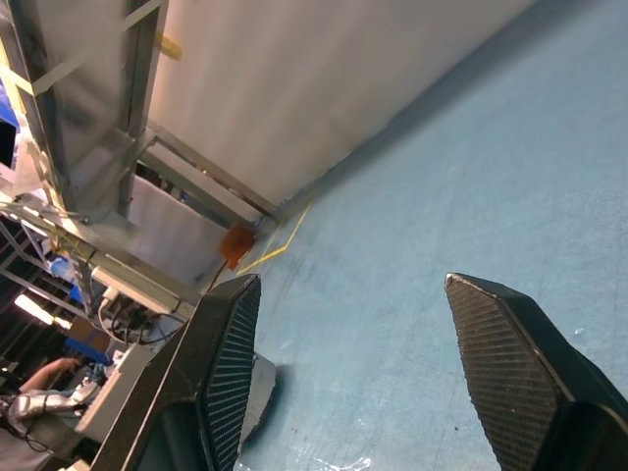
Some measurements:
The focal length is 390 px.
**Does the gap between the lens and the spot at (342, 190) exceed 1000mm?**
no

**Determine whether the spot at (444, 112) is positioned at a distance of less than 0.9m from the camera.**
yes

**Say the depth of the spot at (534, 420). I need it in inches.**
roughly 2.6in

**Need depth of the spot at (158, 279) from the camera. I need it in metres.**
roughly 0.935m

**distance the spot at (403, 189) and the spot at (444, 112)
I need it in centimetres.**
roughly 11.0cm

